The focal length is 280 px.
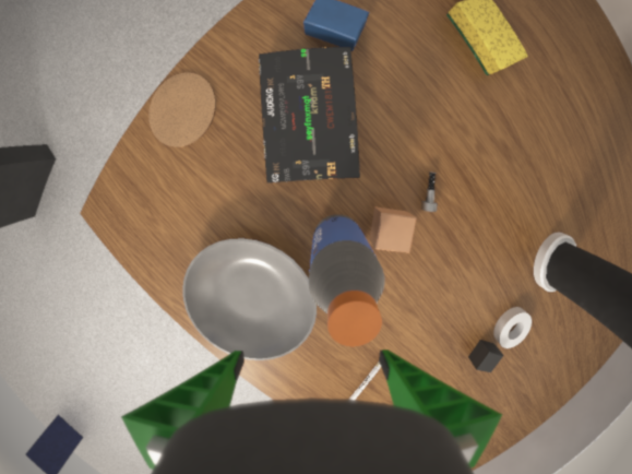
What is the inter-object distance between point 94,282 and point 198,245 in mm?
1198

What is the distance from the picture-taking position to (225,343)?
328 millimetres

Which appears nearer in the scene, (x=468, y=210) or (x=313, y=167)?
(x=313, y=167)

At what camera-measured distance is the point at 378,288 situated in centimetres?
17.5

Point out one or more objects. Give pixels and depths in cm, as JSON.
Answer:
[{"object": "bottle", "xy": [346, 277], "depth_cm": 16.7}, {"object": "block", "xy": [392, 229], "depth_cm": 27.2}, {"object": "bowl", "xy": [249, 299], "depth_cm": 33.4}, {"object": "bolt", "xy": [429, 194], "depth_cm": 28.6}, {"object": "coaster", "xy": [182, 109], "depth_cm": 27.3}, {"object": "box", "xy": [309, 115], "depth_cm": 24.8}]

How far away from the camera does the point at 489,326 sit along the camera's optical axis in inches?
13.62

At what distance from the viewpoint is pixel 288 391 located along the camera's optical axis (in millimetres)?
381

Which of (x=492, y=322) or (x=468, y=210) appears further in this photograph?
(x=492, y=322)

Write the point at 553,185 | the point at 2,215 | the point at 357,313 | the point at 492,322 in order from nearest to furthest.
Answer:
1. the point at 357,313
2. the point at 553,185
3. the point at 492,322
4. the point at 2,215

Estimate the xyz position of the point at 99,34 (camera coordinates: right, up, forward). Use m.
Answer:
(-0.958, 0.918, 0.721)

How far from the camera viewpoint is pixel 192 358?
3.676ft

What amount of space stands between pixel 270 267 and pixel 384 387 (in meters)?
0.261

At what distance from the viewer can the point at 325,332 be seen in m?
0.349

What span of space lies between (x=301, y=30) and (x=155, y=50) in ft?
3.049

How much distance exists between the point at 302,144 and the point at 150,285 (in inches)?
11.21

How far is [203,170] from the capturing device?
296mm

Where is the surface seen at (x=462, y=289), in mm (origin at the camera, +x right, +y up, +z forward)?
(196, -70, 330)

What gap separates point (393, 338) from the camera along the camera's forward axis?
1.149ft
